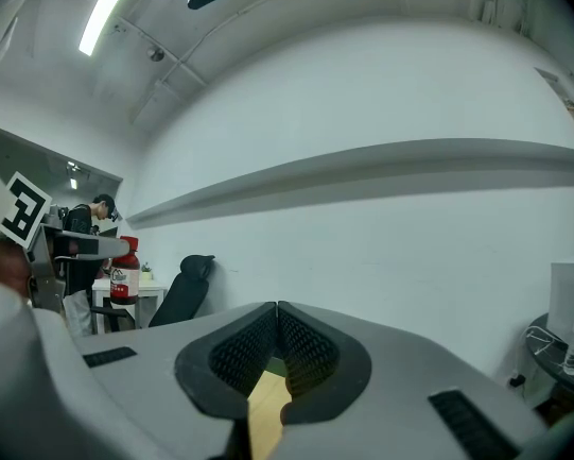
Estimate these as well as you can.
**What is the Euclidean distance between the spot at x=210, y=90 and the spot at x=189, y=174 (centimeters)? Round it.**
119 cm.

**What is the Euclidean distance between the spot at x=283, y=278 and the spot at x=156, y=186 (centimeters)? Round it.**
160 cm.

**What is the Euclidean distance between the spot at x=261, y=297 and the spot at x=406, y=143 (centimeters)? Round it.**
95 cm.

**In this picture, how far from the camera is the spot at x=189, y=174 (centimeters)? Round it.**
104 cm.

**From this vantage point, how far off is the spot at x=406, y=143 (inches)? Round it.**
19 in.

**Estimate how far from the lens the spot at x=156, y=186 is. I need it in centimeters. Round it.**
133 cm.

